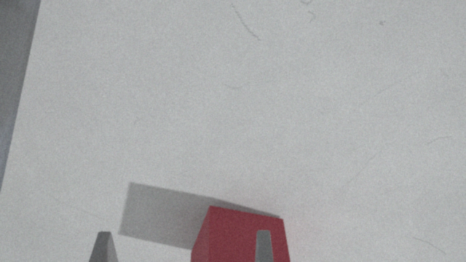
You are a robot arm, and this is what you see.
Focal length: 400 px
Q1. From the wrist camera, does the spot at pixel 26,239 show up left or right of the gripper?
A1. left

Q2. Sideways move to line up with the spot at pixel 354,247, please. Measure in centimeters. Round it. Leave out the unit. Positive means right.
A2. 9

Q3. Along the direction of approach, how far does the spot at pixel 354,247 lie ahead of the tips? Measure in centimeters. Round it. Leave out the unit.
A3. 9

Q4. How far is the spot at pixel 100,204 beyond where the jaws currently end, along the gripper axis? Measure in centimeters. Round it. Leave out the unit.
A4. 8

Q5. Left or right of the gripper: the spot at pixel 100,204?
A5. left

